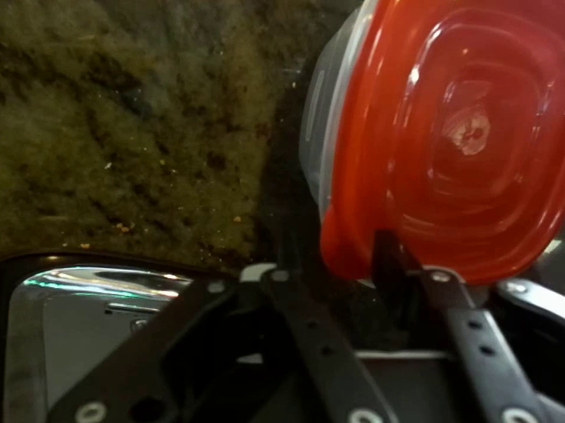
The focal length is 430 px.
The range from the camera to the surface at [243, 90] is 24.5 cm.
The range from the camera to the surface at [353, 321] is 33.6 cm.
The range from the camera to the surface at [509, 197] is 19.3 cm.
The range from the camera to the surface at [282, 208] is 27.9 cm.
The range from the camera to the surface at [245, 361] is 12.1 cm.
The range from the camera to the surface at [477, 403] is 7.5 cm.
